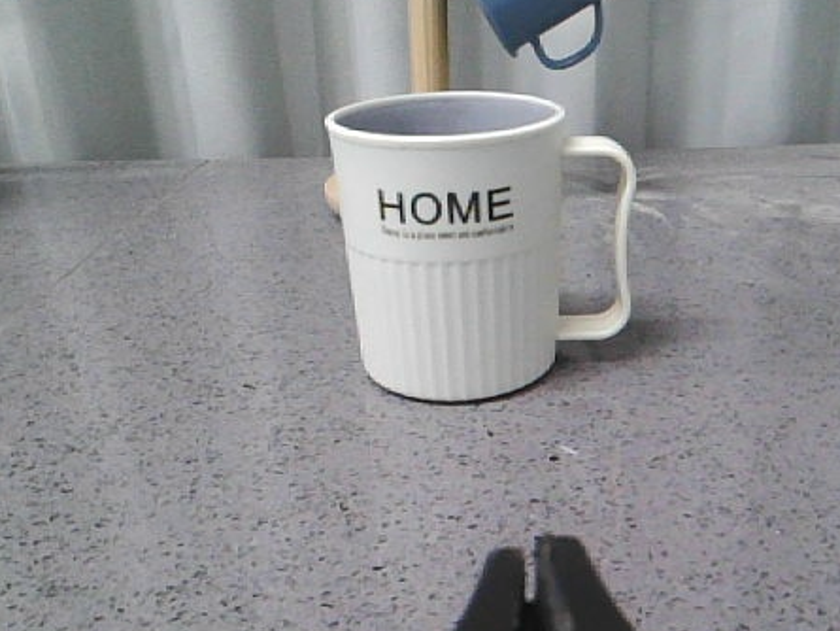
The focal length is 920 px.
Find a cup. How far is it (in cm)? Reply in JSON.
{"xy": [452, 176], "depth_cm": 28.8}
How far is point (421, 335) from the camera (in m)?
0.318
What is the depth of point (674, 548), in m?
0.254
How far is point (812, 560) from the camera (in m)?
0.249
